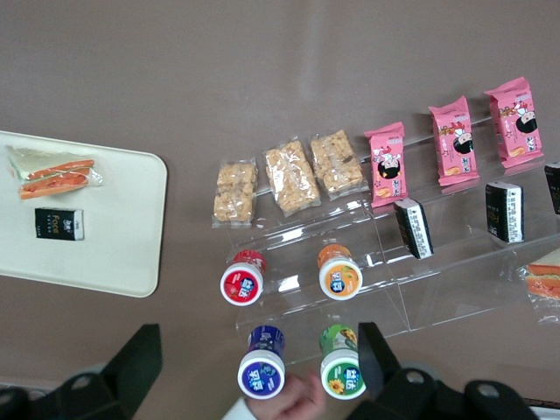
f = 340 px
For the cream tray at x=105, y=235 and the green gum at x=342, y=367, how much farther from the camera is the first? Reply in plain English.
Seen from the camera, the cream tray at x=105, y=235 lies further off than the green gum at x=342, y=367 by about 22.9 centimetres.
what is distance of point x=416, y=328 to the camera
Reply in plain English.
Point x=416, y=328 lies at roughly 60.3 centimetres from the camera.
Which is closer: point x=157, y=352, point x=87, y=217? Reply in plain English.
Weighing point x=157, y=352 against point x=87, y=217 for camera distance, the nearer is point x=157, y=352.
what is distance of point x=202, y=140 to the camera
Reply in plain English.
The estimated depth of point x=202, y=140 from the camera is 57.8 centimetres.
How far does point x=96, y=234 lie from the point of view of this shot? Reply in plain English.
Point x=96, y=234 lies at roughly 61.2 centimetres from the camera.
Depth of point x=85, y=338 from the viewer? Reply in plain English.
Measured from the camera, point x=85, y=338 is 64.7 centimetres away.
Report the depth value at point x=445, y=325. Reply in plain English.
Relative to the camera, point x=445, y=325 sits at a depth of 61.3 centimetres.
